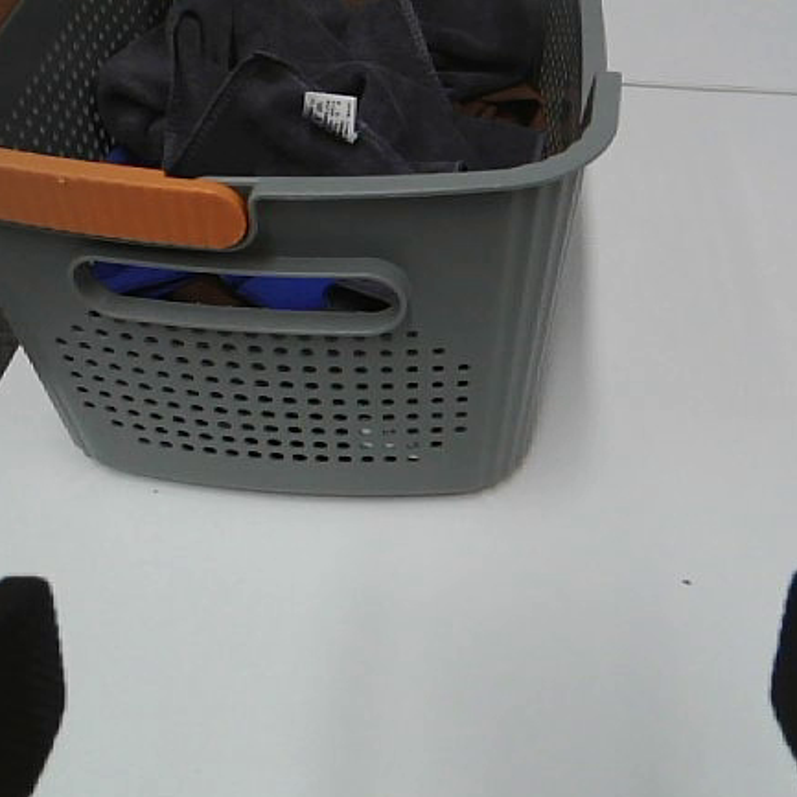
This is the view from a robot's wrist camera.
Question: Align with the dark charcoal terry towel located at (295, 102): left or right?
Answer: Left.

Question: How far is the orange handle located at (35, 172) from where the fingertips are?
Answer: 22.8 cm.

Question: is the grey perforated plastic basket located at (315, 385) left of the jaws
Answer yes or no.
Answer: Yes.

